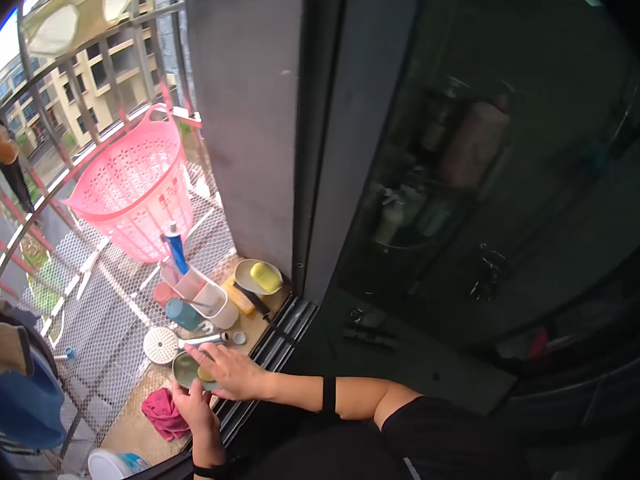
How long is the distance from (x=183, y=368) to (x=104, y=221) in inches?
15.02

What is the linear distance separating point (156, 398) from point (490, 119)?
104.0cm

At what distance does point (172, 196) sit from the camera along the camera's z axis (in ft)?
1.721

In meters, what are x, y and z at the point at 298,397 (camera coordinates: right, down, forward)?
(-0.034, 0.262, 0.346)

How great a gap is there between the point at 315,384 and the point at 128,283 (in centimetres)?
62.1

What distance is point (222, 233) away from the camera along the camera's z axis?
0.719 m

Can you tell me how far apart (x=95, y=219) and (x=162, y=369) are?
407 mm

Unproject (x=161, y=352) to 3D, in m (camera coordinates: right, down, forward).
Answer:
(-0.387, 0.277, 0.463)

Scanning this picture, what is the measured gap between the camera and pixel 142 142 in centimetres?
58.0

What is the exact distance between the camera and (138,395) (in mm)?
402

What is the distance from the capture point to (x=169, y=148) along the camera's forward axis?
60.6cm

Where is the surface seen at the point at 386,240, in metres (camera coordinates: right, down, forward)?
(0.213, 0.002, 0.774)

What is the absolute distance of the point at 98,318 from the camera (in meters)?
0.492

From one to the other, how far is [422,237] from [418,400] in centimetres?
63.4

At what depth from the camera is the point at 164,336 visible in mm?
491

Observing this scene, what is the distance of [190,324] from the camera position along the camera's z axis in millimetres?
533

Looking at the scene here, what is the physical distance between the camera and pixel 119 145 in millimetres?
537
